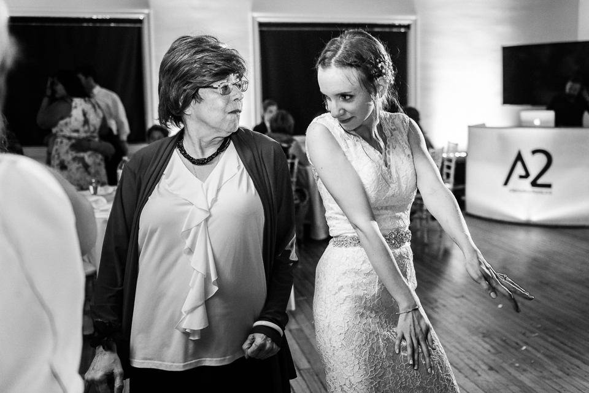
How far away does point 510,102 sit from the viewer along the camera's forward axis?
32.8 feet

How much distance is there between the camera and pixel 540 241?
6613 mm

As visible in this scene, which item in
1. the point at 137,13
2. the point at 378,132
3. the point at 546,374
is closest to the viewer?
the point at 378,132

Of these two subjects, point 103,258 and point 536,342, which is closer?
point 103,258

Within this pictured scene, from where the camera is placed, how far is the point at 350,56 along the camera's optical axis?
165 cm

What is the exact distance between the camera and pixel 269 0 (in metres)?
9.18

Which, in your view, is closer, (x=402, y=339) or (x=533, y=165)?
(x=402, y=339)

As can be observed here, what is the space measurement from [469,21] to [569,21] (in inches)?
68.9

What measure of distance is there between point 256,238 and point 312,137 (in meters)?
0.35

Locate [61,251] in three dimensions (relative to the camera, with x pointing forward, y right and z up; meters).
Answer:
(0.71, -0.28, -0.06)

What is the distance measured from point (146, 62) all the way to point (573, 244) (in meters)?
6.13

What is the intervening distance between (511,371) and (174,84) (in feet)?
8.84

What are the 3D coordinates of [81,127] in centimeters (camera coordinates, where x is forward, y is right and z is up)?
(502, -177, 57)

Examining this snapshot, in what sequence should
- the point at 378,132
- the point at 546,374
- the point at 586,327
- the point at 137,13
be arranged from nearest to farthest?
the point at 378,132, the point at 546,374, the point at 586,327, the point at 137,13

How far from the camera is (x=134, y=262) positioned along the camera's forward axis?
158 cm

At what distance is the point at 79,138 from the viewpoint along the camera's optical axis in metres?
5.10

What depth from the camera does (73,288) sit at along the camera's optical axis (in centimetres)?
73

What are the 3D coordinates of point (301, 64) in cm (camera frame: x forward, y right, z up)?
(941, 11, 206)

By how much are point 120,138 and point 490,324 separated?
17.9ft

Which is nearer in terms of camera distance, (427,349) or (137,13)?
(427,349)

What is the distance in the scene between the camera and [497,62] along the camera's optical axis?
10.2m

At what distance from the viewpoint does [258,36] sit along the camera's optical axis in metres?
9.23

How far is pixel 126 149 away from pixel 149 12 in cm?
265
